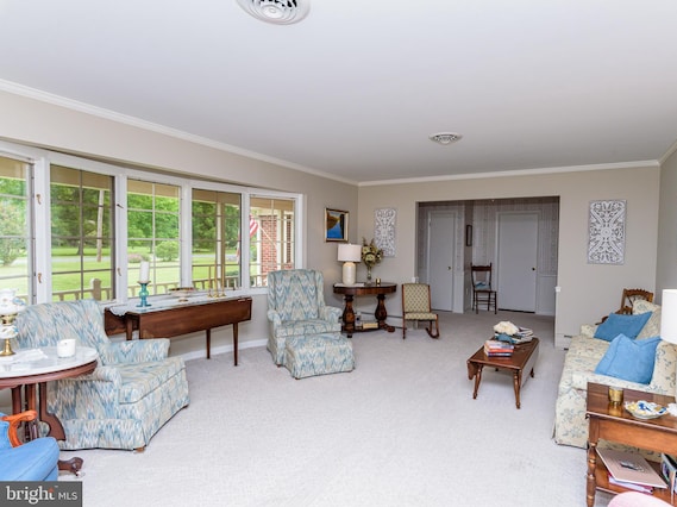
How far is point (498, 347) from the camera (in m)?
3.461
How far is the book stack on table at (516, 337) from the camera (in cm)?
386.7
